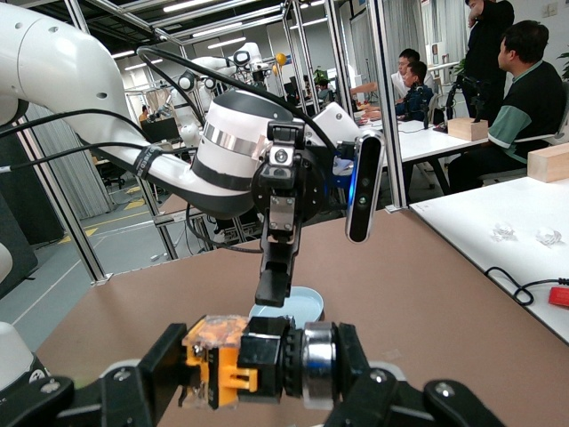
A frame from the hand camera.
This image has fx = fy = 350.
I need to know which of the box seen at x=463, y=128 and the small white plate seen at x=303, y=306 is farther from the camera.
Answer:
Farther: the box
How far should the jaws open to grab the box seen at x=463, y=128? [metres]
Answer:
I'd estimate 0.12m.
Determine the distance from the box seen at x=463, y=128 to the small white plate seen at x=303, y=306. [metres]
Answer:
About 1.54m, straight-line.
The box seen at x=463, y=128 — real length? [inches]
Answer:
Maybe 9in.
